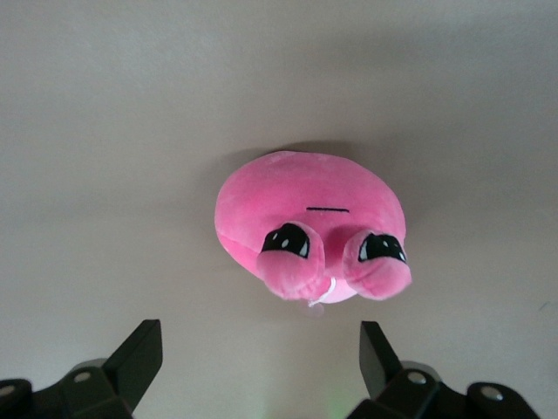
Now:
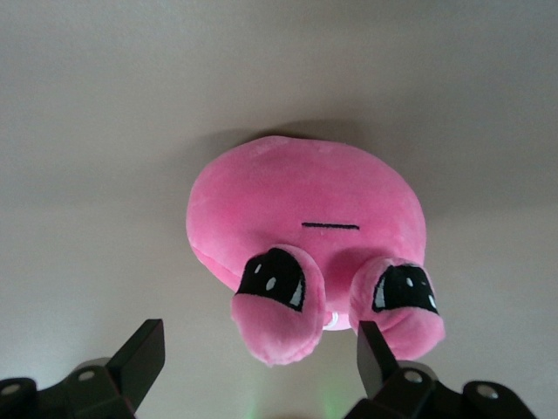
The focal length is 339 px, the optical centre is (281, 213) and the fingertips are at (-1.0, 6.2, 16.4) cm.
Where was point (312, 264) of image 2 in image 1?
[314, 232]
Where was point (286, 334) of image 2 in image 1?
[297, 272]
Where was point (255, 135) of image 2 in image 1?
[269, 151]
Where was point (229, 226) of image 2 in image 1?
[252, 213]
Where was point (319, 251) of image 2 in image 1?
[319, 227]
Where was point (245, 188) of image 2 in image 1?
[263, 185]
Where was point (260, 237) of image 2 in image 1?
[275, 219]
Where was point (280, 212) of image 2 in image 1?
[290, 200]
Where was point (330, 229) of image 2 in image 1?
[327, 211]
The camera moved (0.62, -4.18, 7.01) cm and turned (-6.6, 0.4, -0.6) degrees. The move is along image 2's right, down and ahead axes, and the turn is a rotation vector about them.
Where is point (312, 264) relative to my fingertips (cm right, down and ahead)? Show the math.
Same point in image 1: (314, 232)
Lens distortion: small
Corrected for the turn = (314, 232) rotated by (6.6, -0.4, 0.6) degrees = (312, 193)
Parallax in y = 193 - 264 = -71 px
Pixels from centre = 193 - 213 = -20 px
Depth = (focal length · move down - pixels from centre · move ahead) / parallax = (339 · (-4.18) - (-20) · 7.01) / (-71) = (-1417.02 - (-140.2)) / (-71) = -1276.82 / (-71) = 18.0 cm
Right of the camera = (x - centre x) · depth / focal length = (312 - 281) · 18.0 / 339 = 1.6 cm
Down from the camera = (y - centre y) · depth / focal length = (264 - 213) · 18.0 / 339 = 2.7 cm
From the fingertips = (right, down, depth) - fingertips = (1.6, 2.7, 18.0) - (-1.0, 6.2, 16.4) = (2.6, -3.5, 1.6) cm
Would closing now pinch that exact spot? no
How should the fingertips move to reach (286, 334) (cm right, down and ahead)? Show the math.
Same point in image 1: (297, 272)
Lens distortion: small
Corrected for the turn = (297, 272) rotated by (6.6, -0.4, 0.6) degrees = (294, 233)
Parallax in y = 233 - 334 = -101 px
Pixels from centre = 233 - 213 = 20 px
Depth = (focal length · move down - pixels from centre · move ahead) / parallax = (339 · (-4.18) - 20 · 7.01) / (-101) = (-1417.02 - 140.2) / (-101) = -1557.22 / (-101) = 15.4 cm
Right of the camera = (x - centre x) · depth / focal length = (286 - 281) · 15.4 / 339 = 0.2 cm
Down from the camera = (y - centre y) · depth / focal length = (334 - 213) · 15.4 / 339 = 5.5 cm
From the fingertips = (right, down, depth) - fingertips = (0.2, 5.5, 15.4) - (-1.0, 6.2, 16.4) = (1.2, -0.7, -1.0) cm
Would closing now pinch that exact spot? yes
